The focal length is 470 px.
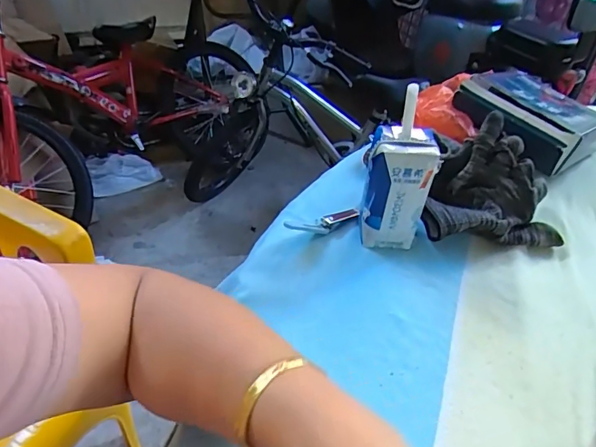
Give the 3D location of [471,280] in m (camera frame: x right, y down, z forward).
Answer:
(0.150, 0.049, 0.407)

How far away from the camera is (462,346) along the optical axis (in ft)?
1.16

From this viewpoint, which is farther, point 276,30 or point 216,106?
point 216,106

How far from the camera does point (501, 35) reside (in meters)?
1.82

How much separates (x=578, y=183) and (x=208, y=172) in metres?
1.40

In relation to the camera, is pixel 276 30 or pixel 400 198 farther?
pixel 276 30

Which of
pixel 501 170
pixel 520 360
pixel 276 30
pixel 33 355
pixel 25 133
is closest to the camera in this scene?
pixel 33 355

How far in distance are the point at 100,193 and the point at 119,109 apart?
13.43 inches

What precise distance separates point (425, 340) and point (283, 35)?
1.19m

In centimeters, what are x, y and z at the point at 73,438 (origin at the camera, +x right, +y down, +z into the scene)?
(-33.9, 32.5, 71.4)

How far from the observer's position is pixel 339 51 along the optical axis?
1.21 metres

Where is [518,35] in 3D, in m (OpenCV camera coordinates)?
(0.810, -0.689, 1.736)

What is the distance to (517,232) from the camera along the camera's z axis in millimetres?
445

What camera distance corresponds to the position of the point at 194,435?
28.3 cm

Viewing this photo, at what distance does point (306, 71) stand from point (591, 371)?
269.0 centimetres

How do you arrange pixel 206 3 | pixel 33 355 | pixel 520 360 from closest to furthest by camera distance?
pixel 33 355
pixel 520 360
pixel 206 3

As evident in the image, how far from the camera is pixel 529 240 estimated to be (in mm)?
443

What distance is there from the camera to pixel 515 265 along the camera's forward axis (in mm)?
424

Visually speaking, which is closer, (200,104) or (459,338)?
(459,338)

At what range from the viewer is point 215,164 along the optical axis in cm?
179.4

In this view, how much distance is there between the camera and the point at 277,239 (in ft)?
1.37

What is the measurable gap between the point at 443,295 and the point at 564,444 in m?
0.13

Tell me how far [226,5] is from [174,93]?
741 mm
